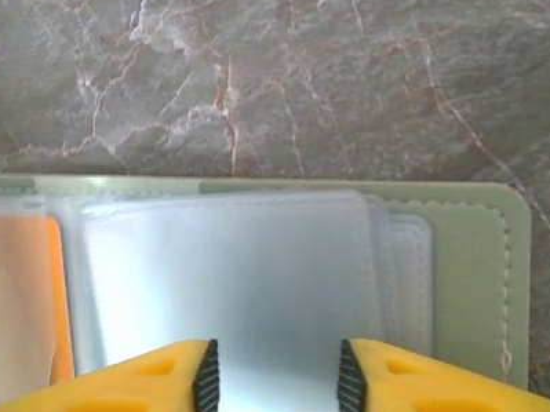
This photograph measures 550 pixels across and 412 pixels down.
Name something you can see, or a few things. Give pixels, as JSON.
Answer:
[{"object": "clear sleeves", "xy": [225, 276]}]

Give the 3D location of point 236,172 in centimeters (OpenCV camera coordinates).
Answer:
(-0.7, -0.7, 10.4)

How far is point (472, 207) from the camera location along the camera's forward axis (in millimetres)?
89

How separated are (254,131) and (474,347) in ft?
0.178

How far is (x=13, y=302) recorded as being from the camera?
0.124 metres

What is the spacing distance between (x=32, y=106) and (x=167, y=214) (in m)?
0.044

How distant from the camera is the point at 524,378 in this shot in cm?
9.1

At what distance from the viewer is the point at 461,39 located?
84mm

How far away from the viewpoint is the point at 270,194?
0.100m

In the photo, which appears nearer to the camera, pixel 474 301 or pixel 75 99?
pixel 474 301

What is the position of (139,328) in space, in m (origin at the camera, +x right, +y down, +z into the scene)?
(-0.028, 0.025, 0.113)

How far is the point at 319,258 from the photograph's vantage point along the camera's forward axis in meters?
0.096

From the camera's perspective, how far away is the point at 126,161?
114 mm

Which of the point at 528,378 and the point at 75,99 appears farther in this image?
the point at 75,99

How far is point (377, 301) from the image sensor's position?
0.095m

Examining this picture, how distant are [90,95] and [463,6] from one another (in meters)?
0.077

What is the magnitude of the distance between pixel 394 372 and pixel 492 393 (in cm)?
1.3
